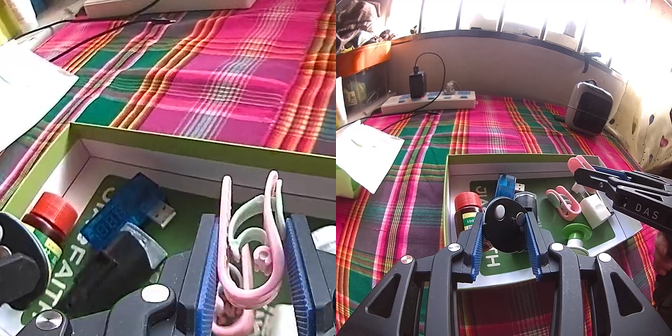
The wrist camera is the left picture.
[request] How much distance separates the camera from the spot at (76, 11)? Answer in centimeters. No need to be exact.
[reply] The spot at (76, 11) lies at roughly 54 centimeters from the camera.
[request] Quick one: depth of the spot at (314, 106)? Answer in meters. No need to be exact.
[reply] The estimated depth of the spot at (314, 106) from the camera is 0.22 meters.
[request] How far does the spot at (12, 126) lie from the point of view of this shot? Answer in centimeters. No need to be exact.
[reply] The spot at (12, 126) sits 32 centimeters from the camera.
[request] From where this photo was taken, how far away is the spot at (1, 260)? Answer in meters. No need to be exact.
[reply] The distance from the camera to the spot at (1, 260) is 0.14 meters.
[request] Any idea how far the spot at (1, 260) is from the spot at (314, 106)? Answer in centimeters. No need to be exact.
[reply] The segment joining the spot at (1, 260) and the spot at (314, 106) has a length of 21 centimeters.
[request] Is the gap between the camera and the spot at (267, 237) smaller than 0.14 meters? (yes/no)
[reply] Yes
